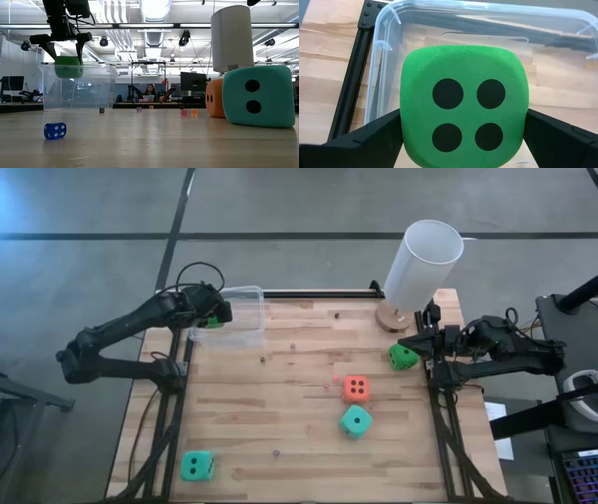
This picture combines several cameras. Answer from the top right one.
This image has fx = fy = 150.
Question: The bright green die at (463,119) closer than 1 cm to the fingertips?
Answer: No.

